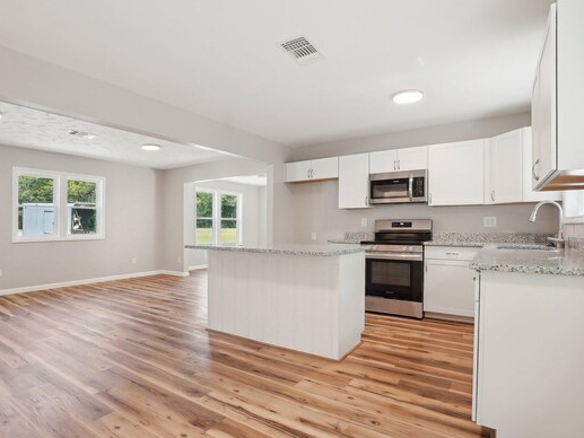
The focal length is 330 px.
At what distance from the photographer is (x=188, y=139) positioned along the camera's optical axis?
3.76m

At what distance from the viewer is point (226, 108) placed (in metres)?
3.72

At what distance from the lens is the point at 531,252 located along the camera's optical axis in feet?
8.24

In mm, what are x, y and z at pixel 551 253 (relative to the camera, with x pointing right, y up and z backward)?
(1798, -241, -2418)

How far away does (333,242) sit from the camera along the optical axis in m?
4.98

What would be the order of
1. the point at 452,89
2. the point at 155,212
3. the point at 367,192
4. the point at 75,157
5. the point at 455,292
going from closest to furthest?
the point at 452,89
the point at 455,292
the point at 367,192
the point at 75,157
the point at 155,212

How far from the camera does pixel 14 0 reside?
6.19ft

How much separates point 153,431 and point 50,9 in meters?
2.58

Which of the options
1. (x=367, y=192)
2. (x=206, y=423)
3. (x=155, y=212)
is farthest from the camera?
(x=155, y=212)

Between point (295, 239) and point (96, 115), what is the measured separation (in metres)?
3.53

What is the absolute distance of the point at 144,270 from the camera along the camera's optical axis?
7353mm

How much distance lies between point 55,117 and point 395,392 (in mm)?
4588

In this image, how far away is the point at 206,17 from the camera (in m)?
2.11

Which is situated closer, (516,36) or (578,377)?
(578,377)

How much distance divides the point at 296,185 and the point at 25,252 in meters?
4.79

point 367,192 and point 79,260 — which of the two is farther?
point 79,260

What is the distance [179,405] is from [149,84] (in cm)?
271

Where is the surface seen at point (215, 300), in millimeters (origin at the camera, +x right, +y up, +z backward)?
(-824, -869, -3470)

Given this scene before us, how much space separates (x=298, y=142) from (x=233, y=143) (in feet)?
4.18

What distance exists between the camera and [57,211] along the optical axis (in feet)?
19.4

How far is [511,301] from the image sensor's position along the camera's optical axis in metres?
1.64

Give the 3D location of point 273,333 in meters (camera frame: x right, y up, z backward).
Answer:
(-0.18, -1.07, -3.08)

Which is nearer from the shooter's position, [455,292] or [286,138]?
[455,292]
